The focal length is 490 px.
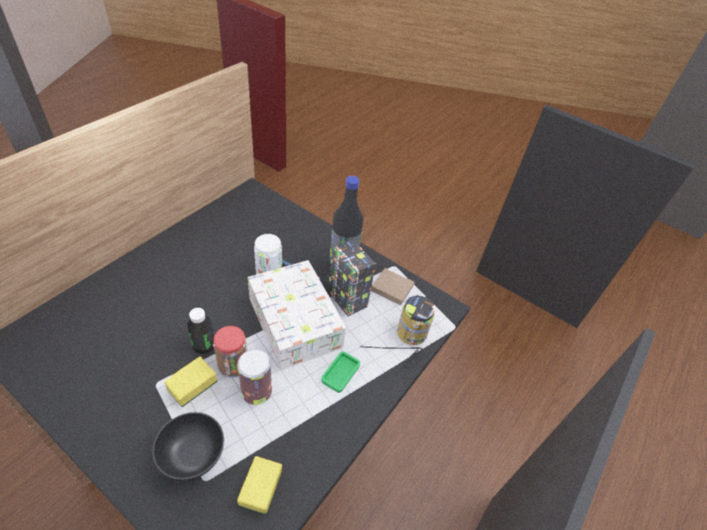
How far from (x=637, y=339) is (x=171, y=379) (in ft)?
3.243

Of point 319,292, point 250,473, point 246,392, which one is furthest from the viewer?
point 319,292

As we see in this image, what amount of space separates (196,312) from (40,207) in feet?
1.321

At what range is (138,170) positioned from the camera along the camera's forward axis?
3.956 feet

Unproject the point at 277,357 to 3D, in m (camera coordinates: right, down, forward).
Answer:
(-0.170, 0.207, 1.095)

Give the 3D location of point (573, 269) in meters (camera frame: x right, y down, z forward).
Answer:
(1.005, 0.022, 2.221)

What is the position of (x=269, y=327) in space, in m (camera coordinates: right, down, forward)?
(-0.186, 0.139, 1.085)

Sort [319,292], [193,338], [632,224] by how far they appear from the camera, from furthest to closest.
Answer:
[632,224]
[319,292]
[193,338]

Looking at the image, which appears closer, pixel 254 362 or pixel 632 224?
pixel 254 362

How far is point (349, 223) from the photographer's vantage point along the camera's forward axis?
118.3 cm

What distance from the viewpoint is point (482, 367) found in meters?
2.192

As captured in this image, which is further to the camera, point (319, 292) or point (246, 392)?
point (319, 292)

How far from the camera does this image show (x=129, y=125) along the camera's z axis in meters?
1.122

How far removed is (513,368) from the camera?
2.204m

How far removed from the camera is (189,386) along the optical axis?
1.022 meters

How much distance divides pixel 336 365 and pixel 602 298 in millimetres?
1963

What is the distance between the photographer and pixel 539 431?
6.584 feet

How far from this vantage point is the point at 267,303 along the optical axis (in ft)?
3.704

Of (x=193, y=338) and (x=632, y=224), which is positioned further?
(x=632, y=224)

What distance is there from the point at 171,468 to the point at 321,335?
0.391 m

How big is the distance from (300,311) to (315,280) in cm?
10.2

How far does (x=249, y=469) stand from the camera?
0.956 metres

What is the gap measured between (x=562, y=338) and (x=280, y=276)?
5.542 feet
